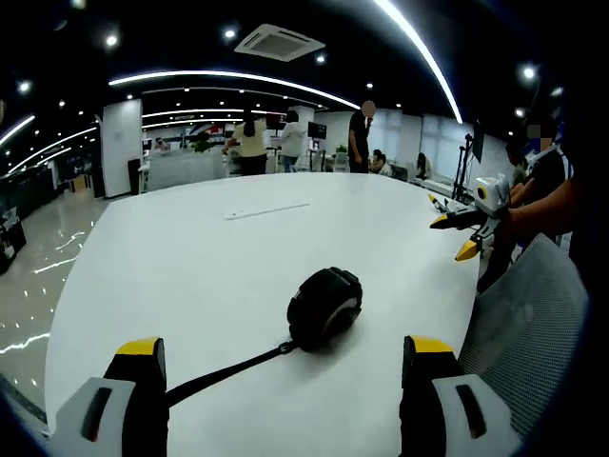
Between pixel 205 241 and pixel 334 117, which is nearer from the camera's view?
pixel 205 241

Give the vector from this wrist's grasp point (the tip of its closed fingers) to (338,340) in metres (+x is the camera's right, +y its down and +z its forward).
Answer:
(0.051, 0.060, 0.104)

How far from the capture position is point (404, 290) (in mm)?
301

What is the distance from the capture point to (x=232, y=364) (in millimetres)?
182

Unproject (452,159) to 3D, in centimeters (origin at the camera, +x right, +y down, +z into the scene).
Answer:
(445.5, -230.7, 396.5)

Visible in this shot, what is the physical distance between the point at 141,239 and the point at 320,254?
0.43 m

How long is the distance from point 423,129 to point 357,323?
678.9cm

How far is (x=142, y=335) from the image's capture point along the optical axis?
0.610 feet

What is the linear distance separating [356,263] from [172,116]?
26.004 ft

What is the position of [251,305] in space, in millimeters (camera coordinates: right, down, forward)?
(-57, 87, 266)

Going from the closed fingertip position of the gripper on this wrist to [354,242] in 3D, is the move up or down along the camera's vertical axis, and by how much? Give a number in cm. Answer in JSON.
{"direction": "up", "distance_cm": 5.8}

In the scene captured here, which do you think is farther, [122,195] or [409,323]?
[122,195]

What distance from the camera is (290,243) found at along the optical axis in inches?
16.91

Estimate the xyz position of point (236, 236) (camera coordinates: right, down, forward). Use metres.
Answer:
(-0.127, -0.012, 0.443)

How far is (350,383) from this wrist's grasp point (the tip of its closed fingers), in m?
0.12

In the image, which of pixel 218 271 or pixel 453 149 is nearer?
pixel 218 271

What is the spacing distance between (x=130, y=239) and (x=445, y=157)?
653.5cm

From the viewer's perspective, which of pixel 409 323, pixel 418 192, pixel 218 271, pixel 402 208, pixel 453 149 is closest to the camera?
pixel 409 323

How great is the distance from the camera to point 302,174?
1265 mm

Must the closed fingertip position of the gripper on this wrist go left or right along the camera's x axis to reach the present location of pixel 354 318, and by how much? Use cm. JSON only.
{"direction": "right", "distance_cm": 7.0}

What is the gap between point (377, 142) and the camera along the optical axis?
238.47 inches

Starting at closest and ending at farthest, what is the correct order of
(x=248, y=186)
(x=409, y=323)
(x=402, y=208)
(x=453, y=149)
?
1. (x=409, y=323)
2. (x=402, y=208)
3. (x=248, y=186)
4. (x=453, y=149)

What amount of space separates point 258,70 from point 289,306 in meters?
5.30

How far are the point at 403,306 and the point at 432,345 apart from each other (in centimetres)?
21.8

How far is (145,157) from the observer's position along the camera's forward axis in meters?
4.64

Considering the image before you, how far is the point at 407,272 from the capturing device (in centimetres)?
35.0

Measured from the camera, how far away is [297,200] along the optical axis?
724 millimetres
